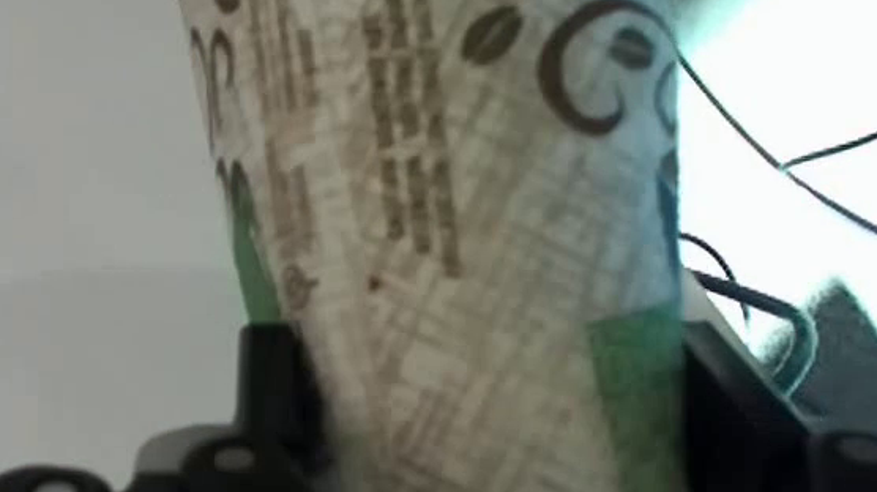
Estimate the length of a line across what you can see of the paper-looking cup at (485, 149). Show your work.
Actual size ~ 6.4 cm
Opposite edges: (209, 152), (676, 148)
Size in pixels = sqrt((676 - 209)**2 + (152 - 148)**2) = 467 px
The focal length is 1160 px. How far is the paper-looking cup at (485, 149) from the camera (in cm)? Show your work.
Depth = focal length * actual size / size in pixels = 1160 * 6.4 / 467 = 15.9 cm
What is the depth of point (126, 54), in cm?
35.4
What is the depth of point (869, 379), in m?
1.27
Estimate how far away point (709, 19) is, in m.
1.21
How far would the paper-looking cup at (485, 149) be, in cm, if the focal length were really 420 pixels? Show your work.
Depth = focal length * actual size / size in pixels = 420 * 6.4 / 467 = 5.8 cm
